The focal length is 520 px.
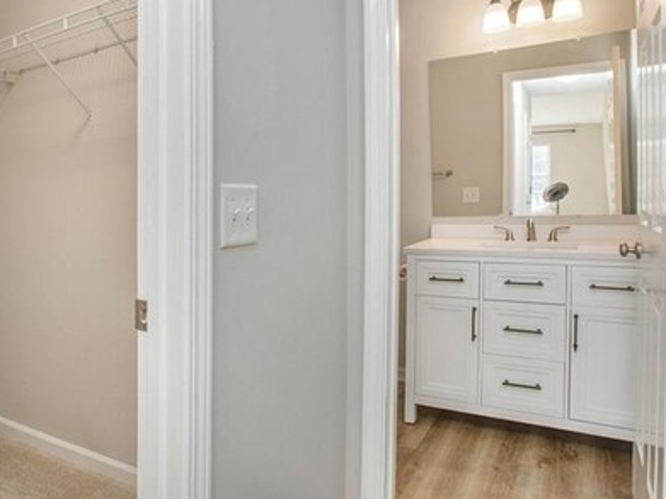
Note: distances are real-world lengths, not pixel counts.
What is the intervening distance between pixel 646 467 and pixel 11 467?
93.5 inches

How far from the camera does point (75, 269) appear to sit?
2160 millimetres

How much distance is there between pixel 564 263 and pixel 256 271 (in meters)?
1.81

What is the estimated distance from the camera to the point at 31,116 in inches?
88.7

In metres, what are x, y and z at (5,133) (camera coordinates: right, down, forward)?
(-1.60, -0.57, 2.35)

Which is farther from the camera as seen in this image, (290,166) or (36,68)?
(36,68)

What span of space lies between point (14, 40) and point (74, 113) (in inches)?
14.9

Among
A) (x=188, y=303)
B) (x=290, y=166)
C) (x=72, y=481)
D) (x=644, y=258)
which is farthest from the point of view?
(x=72, y=481)

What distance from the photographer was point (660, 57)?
1447 mm

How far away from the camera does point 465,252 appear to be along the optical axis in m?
2.62

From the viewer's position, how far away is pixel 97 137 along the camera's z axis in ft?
6.74

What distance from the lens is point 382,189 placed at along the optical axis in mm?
1496

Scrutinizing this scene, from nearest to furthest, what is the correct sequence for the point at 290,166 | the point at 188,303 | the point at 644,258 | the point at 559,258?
the point at 188,303, the point at 290,166, the point at 644,258, the point at 559,258

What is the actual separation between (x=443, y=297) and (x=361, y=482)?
1268 mm

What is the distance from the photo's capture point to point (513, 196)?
121 inches

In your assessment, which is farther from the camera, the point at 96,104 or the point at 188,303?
the point at 96,104

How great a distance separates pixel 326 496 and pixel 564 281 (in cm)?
155

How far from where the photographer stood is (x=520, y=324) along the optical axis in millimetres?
2578

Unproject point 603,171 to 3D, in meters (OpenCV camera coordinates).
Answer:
(1.41, -0.42, 2.88)

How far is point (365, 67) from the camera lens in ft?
4.84

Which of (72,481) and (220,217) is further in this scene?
(72,481)

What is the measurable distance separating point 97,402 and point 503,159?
246cm

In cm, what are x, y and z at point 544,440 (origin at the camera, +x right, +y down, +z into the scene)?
(99, 90, 269)
